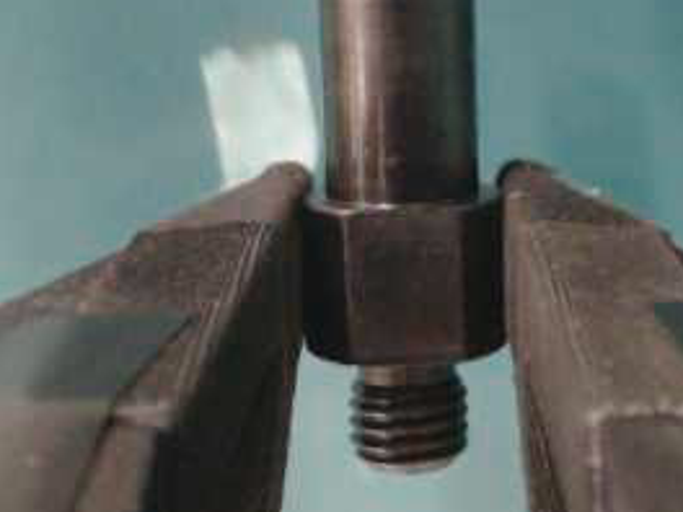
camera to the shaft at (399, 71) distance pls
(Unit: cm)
14.8 centimetres.
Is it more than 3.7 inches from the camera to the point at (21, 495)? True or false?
False.
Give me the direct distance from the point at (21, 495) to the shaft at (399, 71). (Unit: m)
The distance is about 0.081 metres.
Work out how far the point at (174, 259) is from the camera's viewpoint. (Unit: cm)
About 11.5 centimetres.
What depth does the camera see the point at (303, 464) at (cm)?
Estimated at 18.6 centimetres.
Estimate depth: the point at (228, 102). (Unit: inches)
I'd say 7.2 inches.
